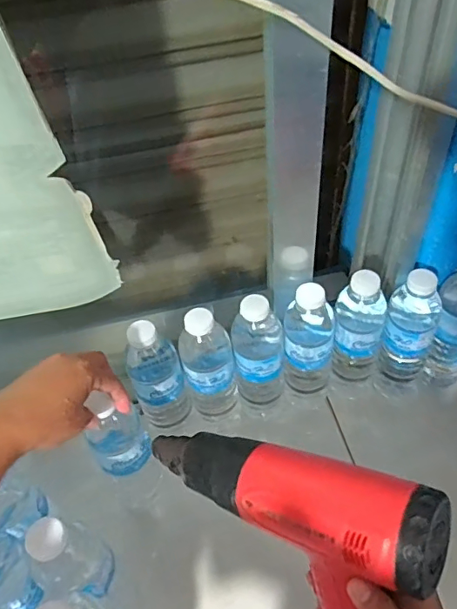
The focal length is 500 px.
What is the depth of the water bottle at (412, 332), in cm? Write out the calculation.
Opposite edges: (422, 268), (396, 396)
Real size: about 16.1 cm
Size in the image = sqrt((422 - 396)^2 + (396 - 268)^2) = 131 px
Distance from the camera = focal length * real size / size in the image = 500 * 16.1 / 131 = 61.5 cm
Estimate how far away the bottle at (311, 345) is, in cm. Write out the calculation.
Opposite edges: (309, 282), (309, 394)
Real size: about 13.6 cm
Size in the image = 394 - 282 = 112 px
Distance from the camera = focal length * real size / size in the image = 500 * 13.6 / 112 = 60.7 cm
